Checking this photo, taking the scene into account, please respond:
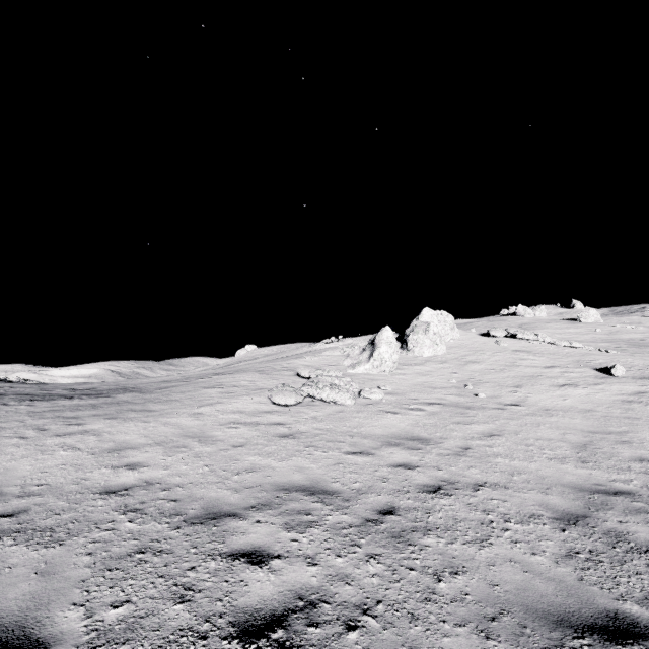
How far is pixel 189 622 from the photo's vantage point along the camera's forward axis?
3166 mm

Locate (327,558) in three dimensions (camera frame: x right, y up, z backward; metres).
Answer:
(0.03, -3.02, -4.19)

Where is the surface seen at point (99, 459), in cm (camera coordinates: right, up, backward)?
(-494, -298, -714)

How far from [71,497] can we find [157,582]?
313 centimetres

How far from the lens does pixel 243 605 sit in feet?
11.1

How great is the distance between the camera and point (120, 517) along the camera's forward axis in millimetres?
4949

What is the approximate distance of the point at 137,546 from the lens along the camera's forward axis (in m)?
4.27

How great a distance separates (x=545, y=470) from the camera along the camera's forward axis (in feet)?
24.1

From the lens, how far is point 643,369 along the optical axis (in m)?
16.2

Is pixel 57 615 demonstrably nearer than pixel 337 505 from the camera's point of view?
Yes

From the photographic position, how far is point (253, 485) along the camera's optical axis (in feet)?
20.3

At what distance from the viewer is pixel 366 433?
30.9 ft

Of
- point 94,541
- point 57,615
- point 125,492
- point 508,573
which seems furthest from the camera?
point 125,492

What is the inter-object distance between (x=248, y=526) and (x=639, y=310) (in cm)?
9229

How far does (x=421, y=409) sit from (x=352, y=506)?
699 cm

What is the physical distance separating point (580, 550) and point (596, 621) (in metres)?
1.45

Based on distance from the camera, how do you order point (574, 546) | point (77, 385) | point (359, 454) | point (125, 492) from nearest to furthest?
point (574, 546), point (125, 492), point (359, 454), point (77, 385)

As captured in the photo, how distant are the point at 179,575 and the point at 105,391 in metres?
16.1

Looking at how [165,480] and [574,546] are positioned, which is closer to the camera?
[574,546]

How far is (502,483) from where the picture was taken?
262 inches

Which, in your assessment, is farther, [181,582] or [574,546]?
[574,546]

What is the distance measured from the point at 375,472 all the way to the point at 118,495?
4869 mm

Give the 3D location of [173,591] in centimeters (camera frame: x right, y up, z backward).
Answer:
(-164, -290, -353)
